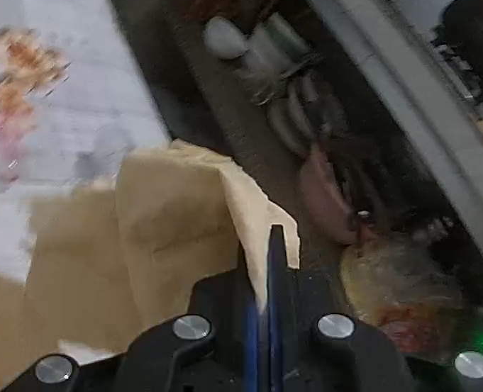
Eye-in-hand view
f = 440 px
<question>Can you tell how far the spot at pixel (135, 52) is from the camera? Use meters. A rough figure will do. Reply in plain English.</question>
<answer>The spot at pixel (135, 52) lies at roughly 1.26 m from the camera.</answer>
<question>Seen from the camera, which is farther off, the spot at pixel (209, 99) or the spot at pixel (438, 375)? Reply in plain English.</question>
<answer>Of the two, the spot at pixel (209, 99) and the spot at pixel (438, 375), the farther is the spot at pixel (209, 99).</answer>
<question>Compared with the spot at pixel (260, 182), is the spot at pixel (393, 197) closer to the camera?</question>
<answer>No</answer>
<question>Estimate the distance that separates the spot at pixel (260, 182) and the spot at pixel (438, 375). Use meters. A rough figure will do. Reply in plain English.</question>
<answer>The direct distance between the spot at pixel (260, 182) and the spot at pixel (438, 375) works out to 0.88 m.</answer>
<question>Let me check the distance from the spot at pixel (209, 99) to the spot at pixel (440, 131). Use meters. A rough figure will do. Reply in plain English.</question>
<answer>In the real scene, the spot at pixel (209, 99) and the spot at pixel (440, 131) are separated by 0.58 m, point to point.</answer>
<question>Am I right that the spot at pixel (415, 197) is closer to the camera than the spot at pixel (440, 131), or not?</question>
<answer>No</answer>
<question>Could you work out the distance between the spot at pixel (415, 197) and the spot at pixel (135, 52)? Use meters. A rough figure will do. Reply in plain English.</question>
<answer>The 3D distance between the spot at pixel (415, 197) and the spot at pixel (135, 52) comes to 0.93 m.</answer>
